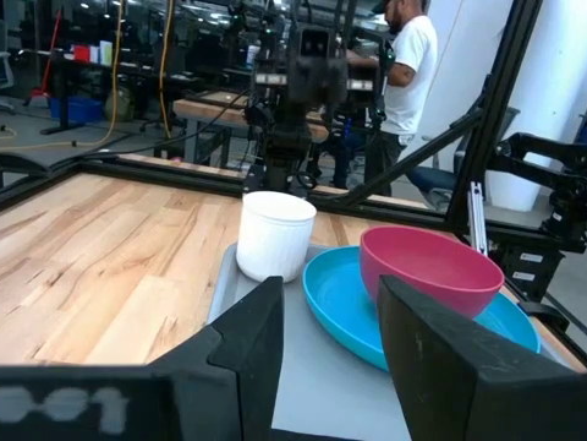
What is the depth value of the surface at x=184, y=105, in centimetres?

205.8 centimetres

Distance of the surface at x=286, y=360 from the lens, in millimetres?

346 millimetres

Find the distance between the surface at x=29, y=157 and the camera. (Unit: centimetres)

63.0 centimetres

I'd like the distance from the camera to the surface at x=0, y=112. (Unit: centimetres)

440.3 centimetres

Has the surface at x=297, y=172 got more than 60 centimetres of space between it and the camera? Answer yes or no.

yes

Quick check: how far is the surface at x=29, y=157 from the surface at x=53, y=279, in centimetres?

32.5 centimetres

